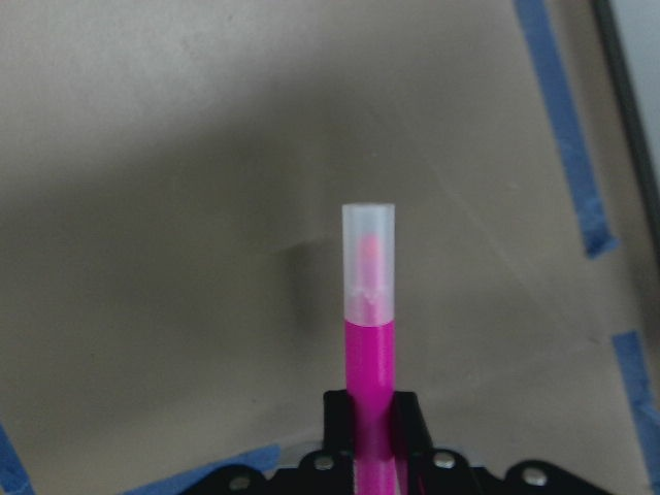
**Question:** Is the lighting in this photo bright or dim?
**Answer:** Dim

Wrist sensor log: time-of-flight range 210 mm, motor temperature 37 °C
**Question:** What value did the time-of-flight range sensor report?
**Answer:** 210 mm

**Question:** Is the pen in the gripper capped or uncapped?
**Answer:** Capped

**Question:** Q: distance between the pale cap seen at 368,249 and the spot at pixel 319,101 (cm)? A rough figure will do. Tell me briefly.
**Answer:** About 5 cm.

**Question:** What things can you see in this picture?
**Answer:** A pink pen or marker with a translucent cap, black gripper fingers, strips of blue tape and a brownish surface.

